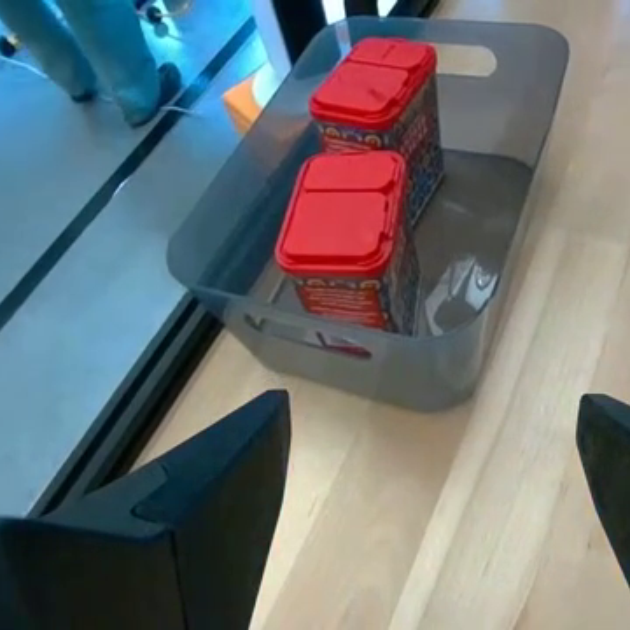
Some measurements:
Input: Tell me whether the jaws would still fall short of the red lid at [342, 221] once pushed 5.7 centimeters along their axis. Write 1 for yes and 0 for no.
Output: 1
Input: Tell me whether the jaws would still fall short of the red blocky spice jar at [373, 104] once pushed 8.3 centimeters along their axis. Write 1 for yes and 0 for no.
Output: 1
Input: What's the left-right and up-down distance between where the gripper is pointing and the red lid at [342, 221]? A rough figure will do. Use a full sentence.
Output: For the TCP to aim directly at the red lid at [342, 221], the required in-plane correction is 2 centimeters to the left and 1 centimeter up.
